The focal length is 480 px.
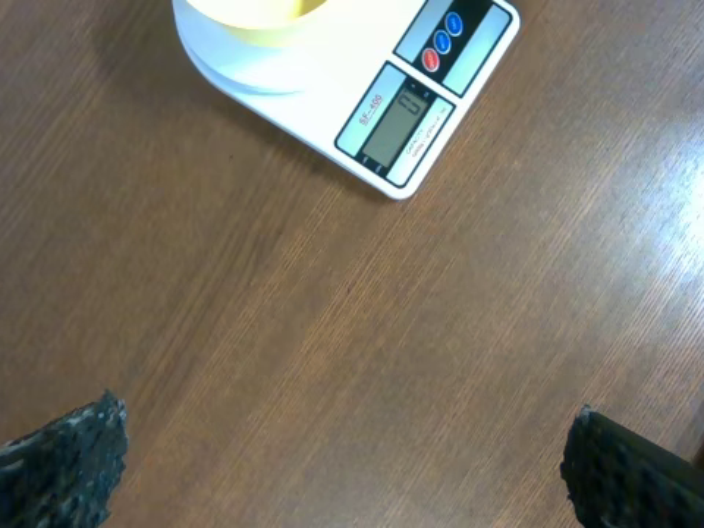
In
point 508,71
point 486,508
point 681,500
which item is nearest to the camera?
point 681,500

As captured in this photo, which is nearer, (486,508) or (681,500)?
(681,500)

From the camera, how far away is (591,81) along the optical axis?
0.327 meters

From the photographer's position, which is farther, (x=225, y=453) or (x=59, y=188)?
(x=59, y=188)

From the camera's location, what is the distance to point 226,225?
1.107ft

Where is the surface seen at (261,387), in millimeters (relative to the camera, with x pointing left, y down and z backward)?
(62, 85, -327)

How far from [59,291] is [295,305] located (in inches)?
6.82

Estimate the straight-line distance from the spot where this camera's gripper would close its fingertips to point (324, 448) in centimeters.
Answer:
24.4

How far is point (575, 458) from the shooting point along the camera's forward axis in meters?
0.098

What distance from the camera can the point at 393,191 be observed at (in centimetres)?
31.5

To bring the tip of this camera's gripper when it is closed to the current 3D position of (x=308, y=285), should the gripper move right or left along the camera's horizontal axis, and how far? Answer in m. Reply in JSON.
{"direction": "left", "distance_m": 0.029}

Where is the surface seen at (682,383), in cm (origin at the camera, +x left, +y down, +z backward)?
(-21.7, 7.9, -30.9)

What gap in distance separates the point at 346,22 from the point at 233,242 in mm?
164

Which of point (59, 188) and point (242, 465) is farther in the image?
point (59, 188)

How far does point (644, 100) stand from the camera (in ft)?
1.063

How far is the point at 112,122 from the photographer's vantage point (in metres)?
0.349

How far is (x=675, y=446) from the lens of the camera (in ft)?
1.006

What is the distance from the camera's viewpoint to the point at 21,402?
0.338 metres

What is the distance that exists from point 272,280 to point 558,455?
22.4 centimetres

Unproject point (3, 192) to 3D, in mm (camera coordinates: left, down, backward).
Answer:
(259, -53, -351)

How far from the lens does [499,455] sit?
12.35 inches

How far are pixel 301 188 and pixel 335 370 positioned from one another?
128mm

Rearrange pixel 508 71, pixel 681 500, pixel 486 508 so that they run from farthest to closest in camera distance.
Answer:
pixel 508 71 → pixel 486 508 → pixel 681 500

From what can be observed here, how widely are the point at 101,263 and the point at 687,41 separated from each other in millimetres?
439

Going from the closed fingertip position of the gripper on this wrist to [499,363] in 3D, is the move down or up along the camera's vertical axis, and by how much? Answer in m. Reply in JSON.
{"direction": "down", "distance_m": 0.032}

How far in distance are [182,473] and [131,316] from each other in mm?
115

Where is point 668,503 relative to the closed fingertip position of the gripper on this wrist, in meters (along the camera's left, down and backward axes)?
(-0.048, 0.002, 0.026)
